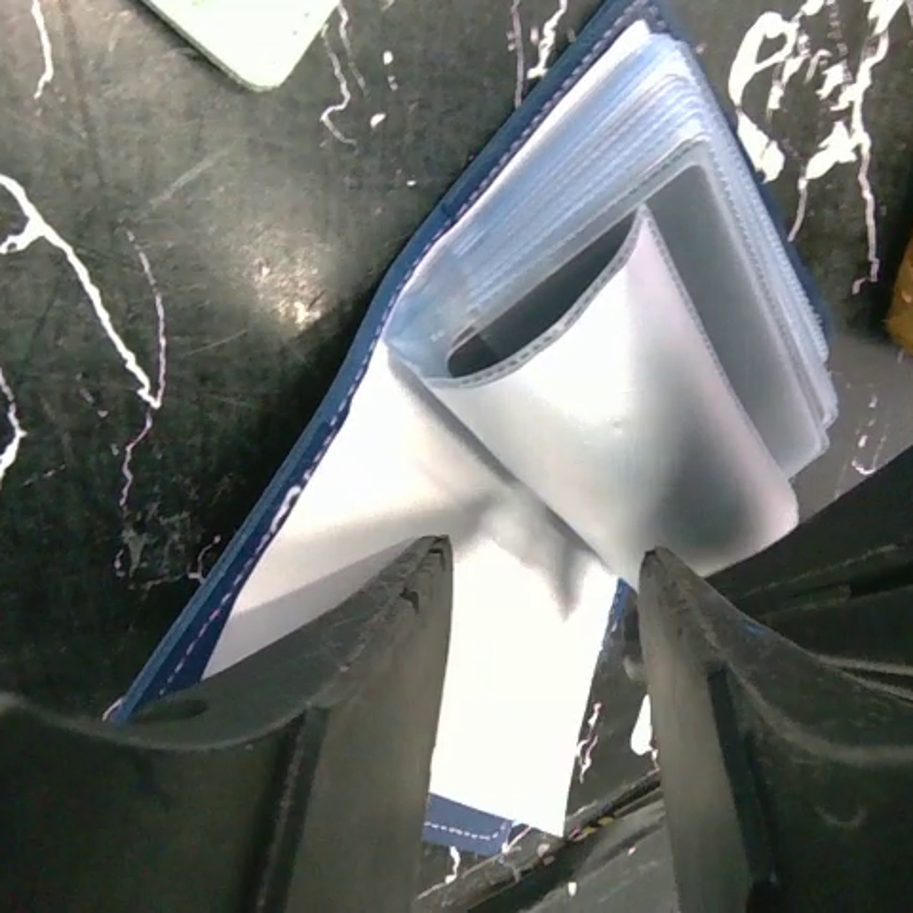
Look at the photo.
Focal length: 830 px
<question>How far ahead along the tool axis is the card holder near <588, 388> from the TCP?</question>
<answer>1.3 centimeters</answer>
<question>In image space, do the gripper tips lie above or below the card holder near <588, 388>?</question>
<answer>below</answer>
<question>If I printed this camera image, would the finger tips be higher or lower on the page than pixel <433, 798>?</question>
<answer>higher</answer>
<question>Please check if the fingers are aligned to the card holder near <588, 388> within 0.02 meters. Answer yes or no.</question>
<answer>no</answer>
